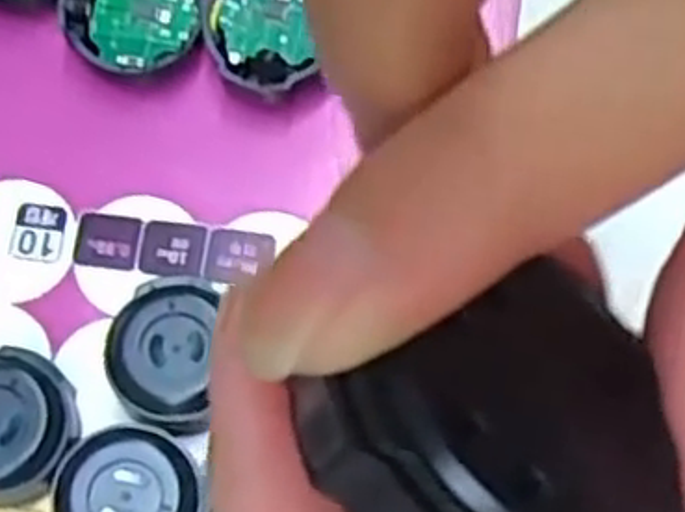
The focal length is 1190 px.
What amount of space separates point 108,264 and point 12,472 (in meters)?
0.05

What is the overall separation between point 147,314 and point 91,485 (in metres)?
0.04

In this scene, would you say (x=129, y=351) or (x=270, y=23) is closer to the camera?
(x=129, y=351)

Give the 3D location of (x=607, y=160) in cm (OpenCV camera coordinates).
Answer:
(1.8, -0.6, 8.2)

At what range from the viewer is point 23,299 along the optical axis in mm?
257

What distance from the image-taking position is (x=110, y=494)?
23.0 centimetres

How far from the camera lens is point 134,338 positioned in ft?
0.79

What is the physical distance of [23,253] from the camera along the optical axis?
26.0cm

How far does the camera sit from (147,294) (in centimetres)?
24.4

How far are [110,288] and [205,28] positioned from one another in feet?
0.20

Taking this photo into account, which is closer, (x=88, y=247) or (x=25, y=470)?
(x=25, y=470)

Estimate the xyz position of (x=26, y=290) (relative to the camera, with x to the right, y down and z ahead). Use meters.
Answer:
(-0.068, 0.008, 0.257)

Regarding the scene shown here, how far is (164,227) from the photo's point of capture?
0.857 ft

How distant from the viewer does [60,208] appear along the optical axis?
0.862 ft

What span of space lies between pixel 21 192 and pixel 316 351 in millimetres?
196

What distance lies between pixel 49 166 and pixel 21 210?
0.039 ft

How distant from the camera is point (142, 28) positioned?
265 mm

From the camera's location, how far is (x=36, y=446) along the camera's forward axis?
0.23 m

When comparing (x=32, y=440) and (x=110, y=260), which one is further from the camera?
(x=110, y=260)

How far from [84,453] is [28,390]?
0.02 metres

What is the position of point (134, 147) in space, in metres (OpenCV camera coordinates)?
(-0.046, -0.024, 0.266)
